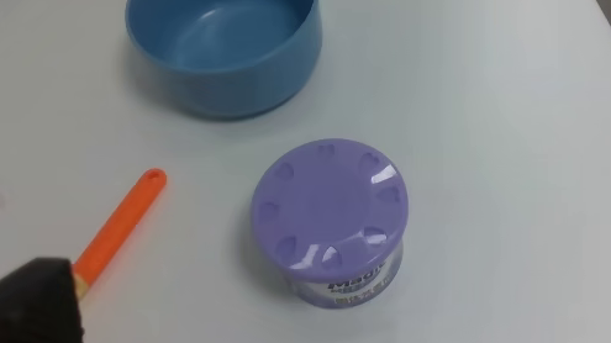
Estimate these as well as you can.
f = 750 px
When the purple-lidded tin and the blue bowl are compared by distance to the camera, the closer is the purple-lidded tin.
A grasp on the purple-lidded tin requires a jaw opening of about 7 cm.
